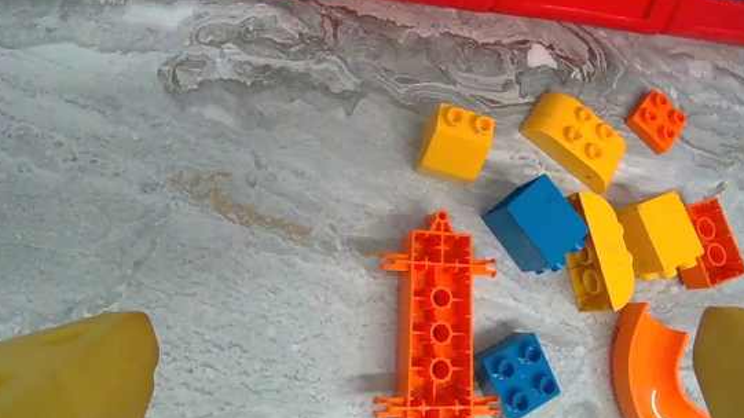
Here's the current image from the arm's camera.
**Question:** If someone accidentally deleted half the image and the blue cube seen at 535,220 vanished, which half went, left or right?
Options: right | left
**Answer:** right

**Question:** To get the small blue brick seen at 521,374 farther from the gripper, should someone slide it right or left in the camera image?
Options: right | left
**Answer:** right

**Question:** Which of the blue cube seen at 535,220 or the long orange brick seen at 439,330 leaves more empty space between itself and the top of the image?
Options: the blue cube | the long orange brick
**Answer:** the long orange brick

